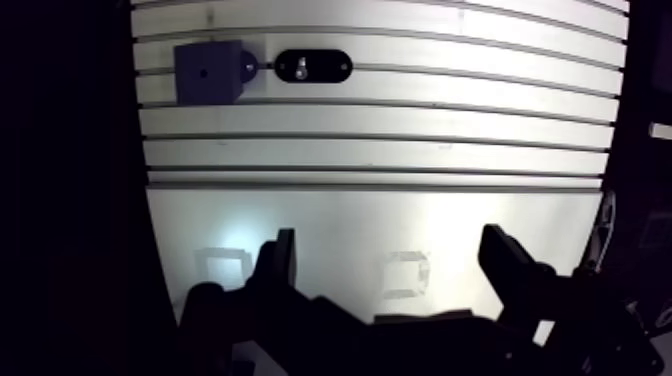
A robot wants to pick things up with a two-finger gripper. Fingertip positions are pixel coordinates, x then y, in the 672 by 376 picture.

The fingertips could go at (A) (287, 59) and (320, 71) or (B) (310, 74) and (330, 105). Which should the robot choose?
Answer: A

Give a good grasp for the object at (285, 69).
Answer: [[329, 90], [332, 42]]

